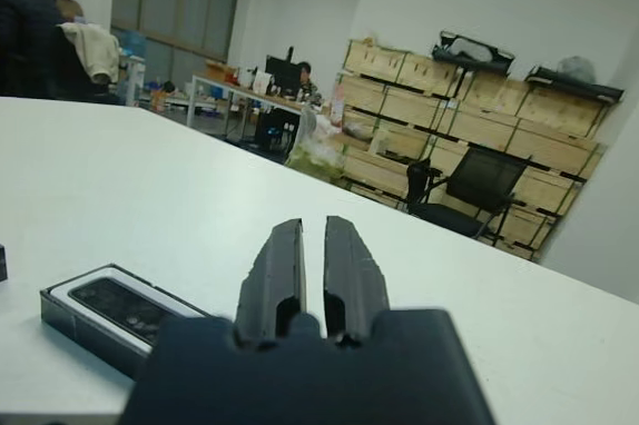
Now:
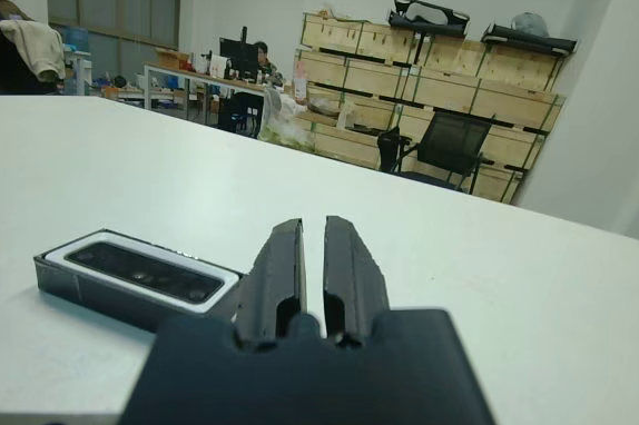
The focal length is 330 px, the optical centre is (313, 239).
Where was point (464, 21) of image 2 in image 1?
[509, 60]
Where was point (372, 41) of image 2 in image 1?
[413, 72]
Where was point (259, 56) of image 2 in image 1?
[302, 75]
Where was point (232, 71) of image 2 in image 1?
[274, 88]
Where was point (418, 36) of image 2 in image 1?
[460, 70]
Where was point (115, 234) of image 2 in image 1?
[120, 270]
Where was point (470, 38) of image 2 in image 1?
[513, 77]
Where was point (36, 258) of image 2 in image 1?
[42, 292]
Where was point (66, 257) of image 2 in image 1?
[69, 293]
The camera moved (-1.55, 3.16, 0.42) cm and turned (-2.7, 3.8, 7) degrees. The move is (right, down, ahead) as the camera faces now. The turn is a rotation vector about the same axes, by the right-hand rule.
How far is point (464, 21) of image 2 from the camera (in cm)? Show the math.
Same point in image 1: (509, 60)
Lens distortion: small
Corrected for the turn = (509, 60) rotated by (2.7, -3.8, -7) degrees = (462, 25)
Shift in y = 25 − 21 = 4 px, too small to triangulate
Depth ≈ 247.2 cm
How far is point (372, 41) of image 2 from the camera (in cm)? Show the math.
Same point in image 1: (413, 72)
Lens distortion: small
Corrected for the turn = (413, 72) rotated by (2.7, -3.8, -7) degrees = (370, 45)
Shift in y = 45 − 41 = 4 px, too small to triangulate
Depth ≈ 278.6 cm
